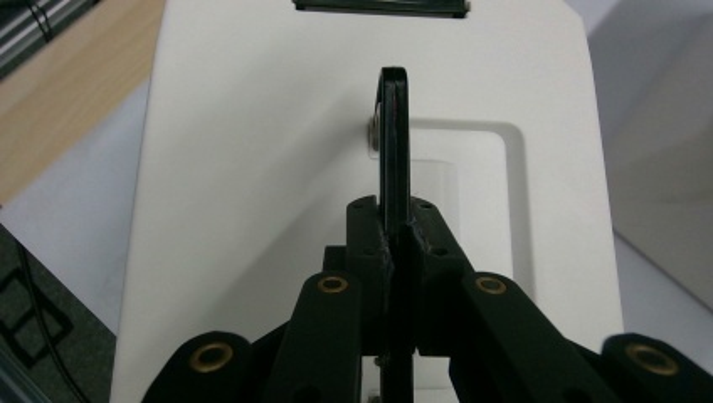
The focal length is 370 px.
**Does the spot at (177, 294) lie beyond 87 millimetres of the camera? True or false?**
True.

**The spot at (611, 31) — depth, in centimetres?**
About 28.5 centimetres.

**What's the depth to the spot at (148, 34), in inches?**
About 11.2 inches.

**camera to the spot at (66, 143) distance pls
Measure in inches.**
About 10.4 inches.

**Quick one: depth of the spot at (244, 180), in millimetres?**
About 127 millimetres.

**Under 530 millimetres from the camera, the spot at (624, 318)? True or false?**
True.

